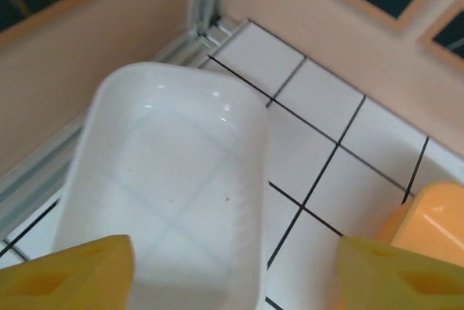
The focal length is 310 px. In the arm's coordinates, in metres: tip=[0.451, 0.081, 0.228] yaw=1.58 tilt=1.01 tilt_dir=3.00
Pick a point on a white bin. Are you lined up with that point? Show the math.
White bin: at (168, 175)
Where the gripper would land if it went straight down: (178, 294)
Gap right in the picture ≈ -0.019 m
Gap up in the picture ≈ 0.112 m
Picture right, in the arm's axes = (cos(yaw), sin(yaw)) = (cos(1.58), sin(1.58)) = (-0.009, 1.000)
Picture up, in the arm's axes = (-sin(yaw), cos(yaw)) = (-1.000, -0.009)
Move = gap right · picture right + gap up · picture up = -0.019 · (-0.009, 1.000) + 0.112 · (-1.000, -0.009) = (-0.112, -0.020) m
Target = tip + move = (0.451, 0.081) + (-0.112, -0.020) = (0.339, 0.061) m
Length of the move = √((-0.112)² + (-0.020)²) = 0.114 m
Lined up (within 0.02 m)? 0.114 ≥ 0.02, so no
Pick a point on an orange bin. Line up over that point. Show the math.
Orange bin: at (443, 222)
Where the gripper would land if it went straight down: (178, 294)
Gap right in the picture ≈ 0.284 m
Gap up in the picture ≈ 0.072 m
Picture right, in the arm's axes = (cos(yaw), sin(yaw)) = (cos(1.58), sin(1.58)) = (-0.009, 1.000)
Picture up, in the arm's axes = (-sin(yaw), cos(yaw)) = (-1.000, -0.009)
Move = gap right · picture right + gap up · picture up = 0.284 · (-0.009, 1.000) + 0.072 · (-1.000, -0.009) = (-0.075, 0.283) m
Target = tip + move = (0.451, 0.081) + (-0.075, 0.283) = (0.376, 0.364) m
Length of the move = √((-0.075)² + 0.283²) = 0.293 m
Lined up before the move (within 0.02 m)? 0.293 ≥ 0.02, so no
